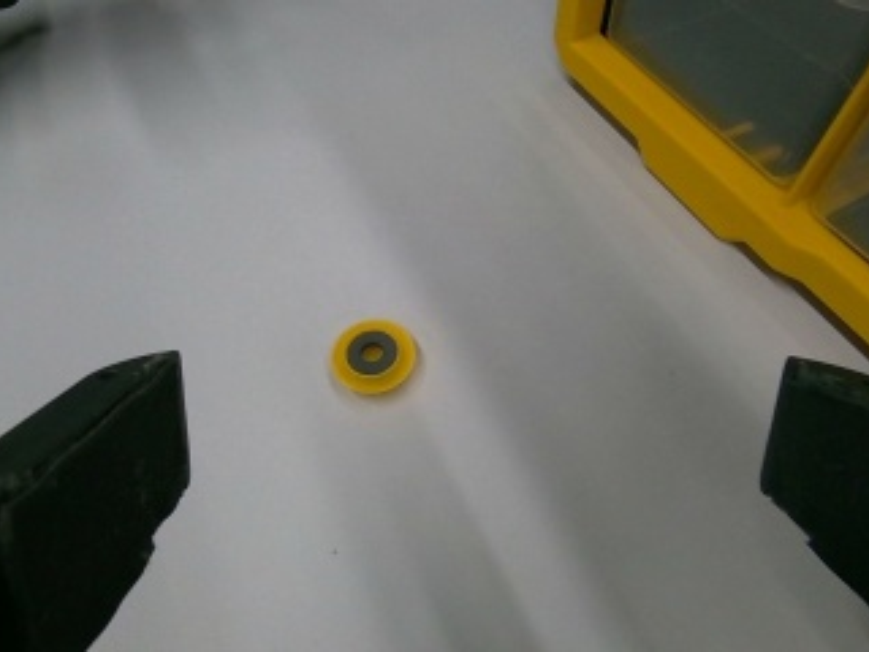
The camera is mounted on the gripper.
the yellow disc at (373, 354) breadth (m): 0.030
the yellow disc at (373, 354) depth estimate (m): 0.213
